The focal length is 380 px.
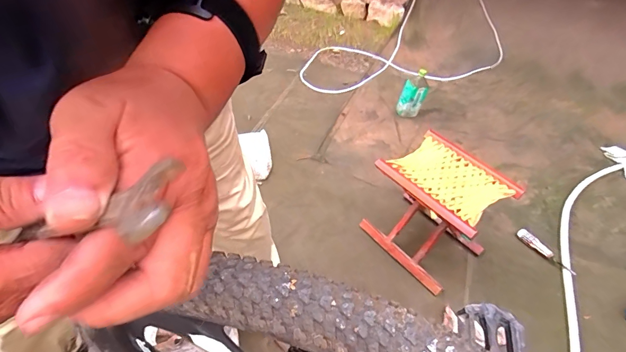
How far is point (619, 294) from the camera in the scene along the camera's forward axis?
1088 millimetres

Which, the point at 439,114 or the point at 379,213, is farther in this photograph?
the point at 439,114

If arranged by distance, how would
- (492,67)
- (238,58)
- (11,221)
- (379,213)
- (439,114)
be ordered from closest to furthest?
(11,221) → (238,58) → (379,213) → (439,114) → (492,67)

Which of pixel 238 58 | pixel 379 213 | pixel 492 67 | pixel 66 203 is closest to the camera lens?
pixel 66 203

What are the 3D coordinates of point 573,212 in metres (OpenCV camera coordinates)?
(0.926, 0.131, 1.340)

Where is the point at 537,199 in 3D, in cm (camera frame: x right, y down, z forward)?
(82.0, 8.6, 137.8)

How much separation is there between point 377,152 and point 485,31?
1.372 m

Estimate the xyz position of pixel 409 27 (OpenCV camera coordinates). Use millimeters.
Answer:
(564, -864, 2197)

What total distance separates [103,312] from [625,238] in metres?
1.631

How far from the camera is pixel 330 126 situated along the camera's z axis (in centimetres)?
164.3

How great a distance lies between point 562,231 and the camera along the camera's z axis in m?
1.277

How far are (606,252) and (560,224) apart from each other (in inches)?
5.94

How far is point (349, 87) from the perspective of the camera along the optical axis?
1.833 metres

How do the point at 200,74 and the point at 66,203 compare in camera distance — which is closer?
the point at 66,203

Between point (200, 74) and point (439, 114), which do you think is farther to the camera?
point (439, 114)

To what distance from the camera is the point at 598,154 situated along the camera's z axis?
1561mm

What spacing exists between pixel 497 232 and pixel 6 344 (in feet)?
4.321

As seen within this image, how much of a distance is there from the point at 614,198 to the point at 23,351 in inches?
71.01

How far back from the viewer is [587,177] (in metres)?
1.439

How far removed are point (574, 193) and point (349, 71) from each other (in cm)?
111.8

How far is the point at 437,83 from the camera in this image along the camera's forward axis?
1.880 m

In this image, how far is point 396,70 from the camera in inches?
77.26

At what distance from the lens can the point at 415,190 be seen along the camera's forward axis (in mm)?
988
